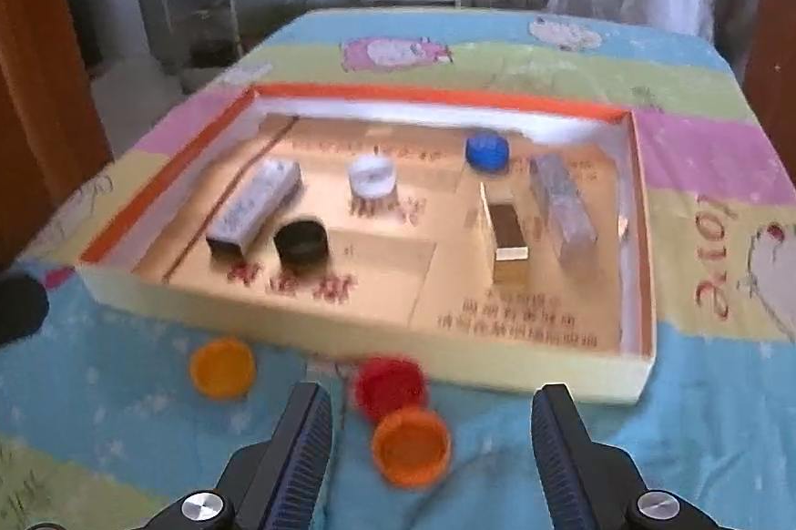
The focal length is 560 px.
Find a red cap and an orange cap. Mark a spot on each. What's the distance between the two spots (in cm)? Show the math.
Red cap: at (388, 382), depth ≈ 23.3 cm
Orange cap: at (413, 440), depth ≈ 21.3 cm
Gap across the image ≈ 2.2 cm
Depth gap = 23.3 - 21.3 = 2.0 cm
Straight-line distance = sqrt(gap across the image^2 + depth gap^2) = sqrt(2.2^2 + 2.0^2) = 3.0 cm
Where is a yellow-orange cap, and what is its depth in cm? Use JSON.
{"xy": [220, 370], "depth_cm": 24.2}
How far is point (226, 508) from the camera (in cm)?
7.5
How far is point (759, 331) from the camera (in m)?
0.258
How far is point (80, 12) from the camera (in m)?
2.272
